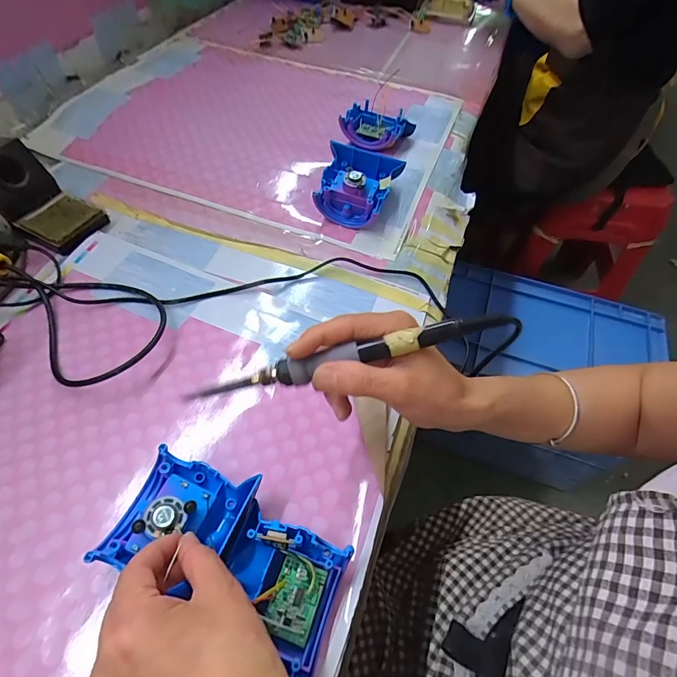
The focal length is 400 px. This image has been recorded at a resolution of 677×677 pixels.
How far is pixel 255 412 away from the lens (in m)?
0.349

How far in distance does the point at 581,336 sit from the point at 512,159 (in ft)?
1.366

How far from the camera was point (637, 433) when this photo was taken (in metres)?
0.332

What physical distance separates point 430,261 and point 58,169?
0.501 m

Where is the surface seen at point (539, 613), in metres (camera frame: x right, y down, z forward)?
(0.152, 0.208, 0.304)

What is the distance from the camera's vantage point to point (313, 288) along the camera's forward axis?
0.434 metres

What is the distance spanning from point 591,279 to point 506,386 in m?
1.403

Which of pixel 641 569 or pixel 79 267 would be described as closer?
pixel 641 569

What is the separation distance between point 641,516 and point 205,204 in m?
0.511

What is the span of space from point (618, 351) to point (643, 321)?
0.266 ft

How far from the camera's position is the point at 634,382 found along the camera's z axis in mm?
334

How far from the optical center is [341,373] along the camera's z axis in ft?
0.805

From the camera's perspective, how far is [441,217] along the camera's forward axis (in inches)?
20.02

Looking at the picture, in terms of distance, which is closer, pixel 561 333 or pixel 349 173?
pixel 349 173

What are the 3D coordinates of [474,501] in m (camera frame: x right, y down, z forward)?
(0.162, 0.195, 0.480)

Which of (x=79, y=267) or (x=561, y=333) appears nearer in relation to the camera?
(x=79, y=267)

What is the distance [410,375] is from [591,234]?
1.039 metres

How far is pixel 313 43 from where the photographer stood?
770 millimetres

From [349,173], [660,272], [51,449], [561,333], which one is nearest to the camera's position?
[51,449]

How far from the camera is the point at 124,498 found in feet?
1.015

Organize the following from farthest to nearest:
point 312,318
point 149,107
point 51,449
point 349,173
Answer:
1. point 149,107
2. point 349,173
3. point 312,318
4. point 51,449

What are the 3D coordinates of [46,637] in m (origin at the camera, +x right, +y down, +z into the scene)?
(-0.188, 0.193, 0.260)

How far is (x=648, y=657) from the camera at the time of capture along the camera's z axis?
0.547 ft
